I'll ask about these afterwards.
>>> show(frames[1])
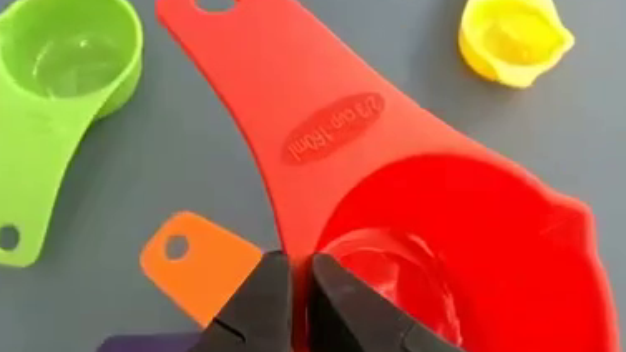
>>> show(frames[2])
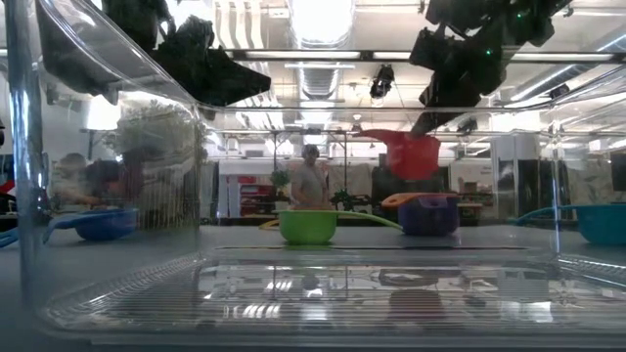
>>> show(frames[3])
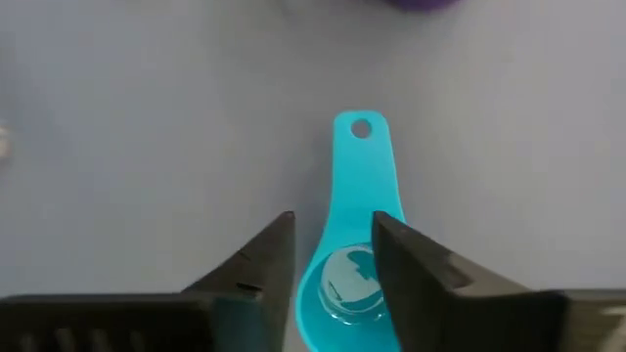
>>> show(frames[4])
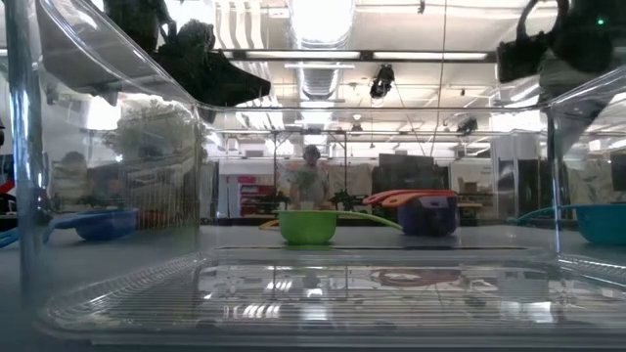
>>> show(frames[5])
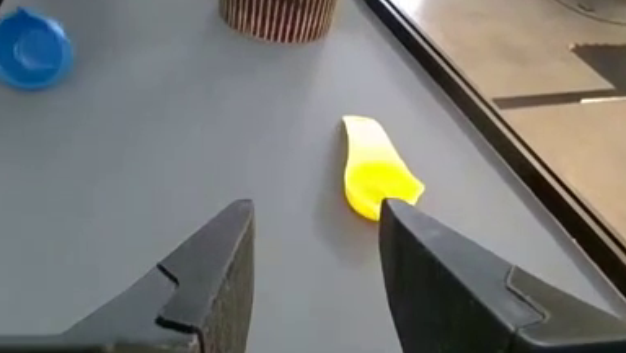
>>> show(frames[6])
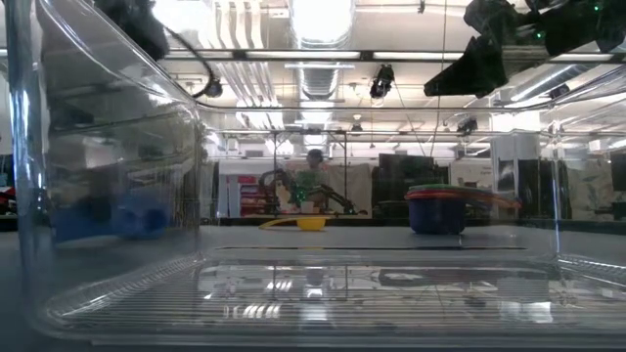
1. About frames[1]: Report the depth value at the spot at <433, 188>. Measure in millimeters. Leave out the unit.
135
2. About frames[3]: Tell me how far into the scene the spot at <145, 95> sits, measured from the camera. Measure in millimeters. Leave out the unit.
200
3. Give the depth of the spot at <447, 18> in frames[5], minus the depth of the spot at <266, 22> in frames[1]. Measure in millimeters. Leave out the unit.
2554
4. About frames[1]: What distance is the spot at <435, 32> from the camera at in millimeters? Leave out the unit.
315
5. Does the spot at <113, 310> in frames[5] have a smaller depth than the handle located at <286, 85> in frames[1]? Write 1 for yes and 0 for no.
1
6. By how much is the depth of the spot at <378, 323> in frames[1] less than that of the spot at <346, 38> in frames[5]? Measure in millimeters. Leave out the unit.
507
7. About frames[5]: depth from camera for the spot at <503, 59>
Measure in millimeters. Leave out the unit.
2499
